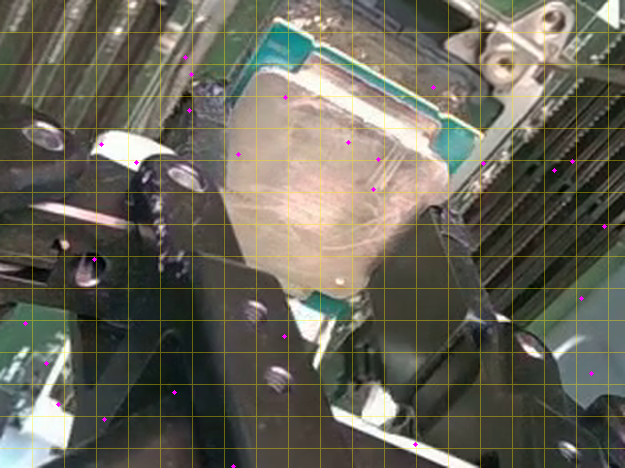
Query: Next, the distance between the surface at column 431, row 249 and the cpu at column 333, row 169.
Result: ~0.023 meters
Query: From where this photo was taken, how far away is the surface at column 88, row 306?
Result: ~0.105 meters
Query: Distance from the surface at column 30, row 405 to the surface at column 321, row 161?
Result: ~0.147 meters
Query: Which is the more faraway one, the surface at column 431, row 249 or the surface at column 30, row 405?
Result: the surface at column 30, row 405
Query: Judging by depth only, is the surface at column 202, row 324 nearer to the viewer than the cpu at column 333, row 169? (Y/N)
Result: Y
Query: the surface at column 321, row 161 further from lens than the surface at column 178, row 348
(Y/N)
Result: Y
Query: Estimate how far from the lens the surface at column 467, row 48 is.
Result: ~0.176 meters
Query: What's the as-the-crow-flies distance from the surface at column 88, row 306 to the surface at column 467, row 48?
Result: ~0.109 meters
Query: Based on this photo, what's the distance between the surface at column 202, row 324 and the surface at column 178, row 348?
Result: ~0.007 meters
